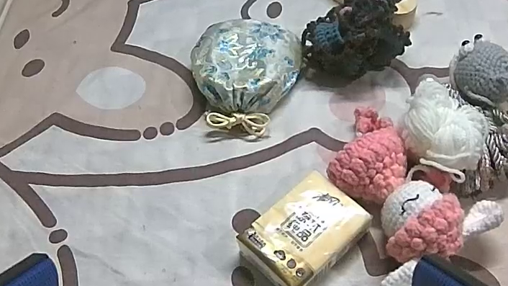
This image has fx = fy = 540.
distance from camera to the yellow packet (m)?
Its depth is about 0.339 m.

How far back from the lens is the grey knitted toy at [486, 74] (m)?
Looks like 0.374 m.

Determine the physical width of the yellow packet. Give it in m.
Looks like 0.075 m.

